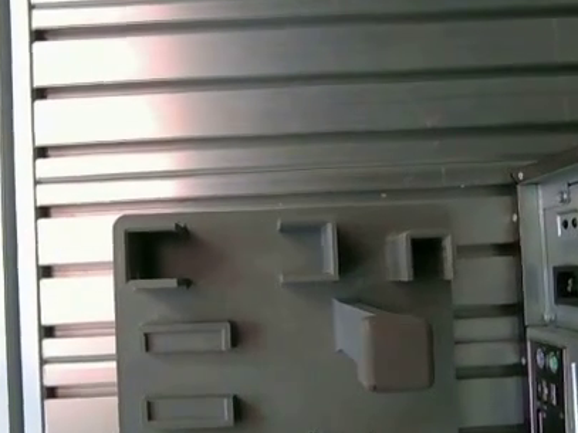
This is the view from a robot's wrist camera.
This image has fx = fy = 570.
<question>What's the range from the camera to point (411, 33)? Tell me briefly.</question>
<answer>It's 0.388 meters away.</answer>
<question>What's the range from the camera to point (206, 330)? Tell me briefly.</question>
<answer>It's 0.345 meters away.</answer>
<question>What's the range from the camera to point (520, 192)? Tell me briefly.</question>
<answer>It's 0.371 meters away.</answer>
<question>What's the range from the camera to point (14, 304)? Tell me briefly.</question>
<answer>It's 0.362 meters away.</answer>
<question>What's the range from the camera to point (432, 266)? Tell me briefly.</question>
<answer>It's 0.352 meters away.</answer>
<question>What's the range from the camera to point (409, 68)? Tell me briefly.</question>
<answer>It's 0.385 meters away.</answer>
